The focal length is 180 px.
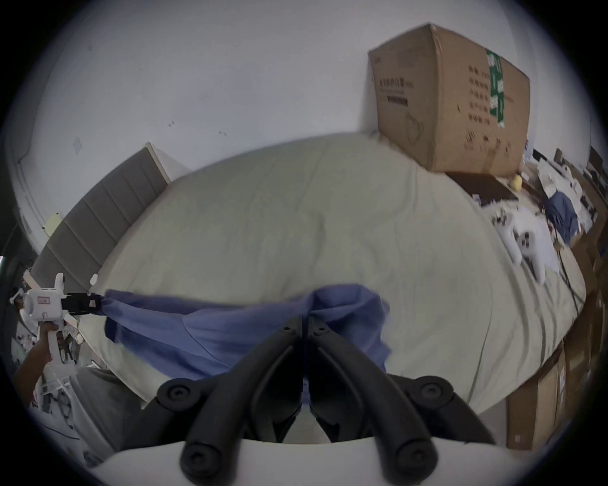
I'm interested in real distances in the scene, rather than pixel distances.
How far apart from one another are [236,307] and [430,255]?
34.7 centimetres

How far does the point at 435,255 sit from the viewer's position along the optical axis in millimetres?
263

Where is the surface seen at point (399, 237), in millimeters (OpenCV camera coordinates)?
(179, -11, 308)

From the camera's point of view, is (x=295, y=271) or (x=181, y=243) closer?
(x=295, y=271)

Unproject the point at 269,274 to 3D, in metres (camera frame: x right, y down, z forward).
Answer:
(-0.060, 0.055, 0.310)

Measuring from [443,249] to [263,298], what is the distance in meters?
0.33

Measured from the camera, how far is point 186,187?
2.682ft

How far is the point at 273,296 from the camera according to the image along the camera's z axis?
278 millimetres

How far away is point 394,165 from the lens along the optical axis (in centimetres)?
51.5

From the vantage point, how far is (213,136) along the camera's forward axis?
913 mm

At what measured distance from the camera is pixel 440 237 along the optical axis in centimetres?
28.6

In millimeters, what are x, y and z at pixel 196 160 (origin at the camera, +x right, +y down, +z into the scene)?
(-738, -574, 1019)

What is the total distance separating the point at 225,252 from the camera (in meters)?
0.37

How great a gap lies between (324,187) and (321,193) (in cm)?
3.2

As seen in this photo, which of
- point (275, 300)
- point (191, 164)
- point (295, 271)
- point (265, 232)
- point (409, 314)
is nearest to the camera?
point (409, 314)

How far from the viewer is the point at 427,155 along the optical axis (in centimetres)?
45.6

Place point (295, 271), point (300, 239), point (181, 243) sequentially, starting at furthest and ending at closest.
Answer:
point (181, 243) → point (300, 239) → point (295, 271)

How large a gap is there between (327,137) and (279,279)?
0.86m

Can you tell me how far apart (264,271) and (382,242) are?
21.9 cm

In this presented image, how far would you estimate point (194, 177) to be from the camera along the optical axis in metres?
0.92

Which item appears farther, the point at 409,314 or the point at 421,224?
the point at 421,224

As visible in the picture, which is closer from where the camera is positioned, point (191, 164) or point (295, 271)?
point (295, 271)

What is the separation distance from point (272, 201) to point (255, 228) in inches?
4.19
